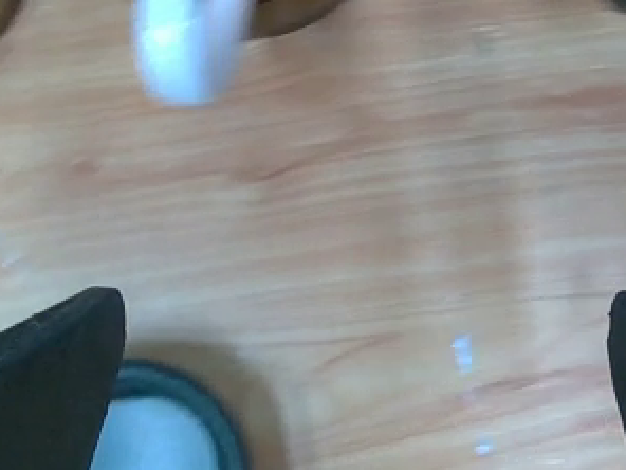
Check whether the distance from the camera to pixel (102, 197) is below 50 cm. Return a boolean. True
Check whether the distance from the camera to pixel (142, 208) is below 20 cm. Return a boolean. False
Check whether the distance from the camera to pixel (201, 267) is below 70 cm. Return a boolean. True
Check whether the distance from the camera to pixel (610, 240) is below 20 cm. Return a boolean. False
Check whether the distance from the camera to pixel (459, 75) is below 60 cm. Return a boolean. True
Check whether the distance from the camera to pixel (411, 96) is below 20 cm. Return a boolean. False
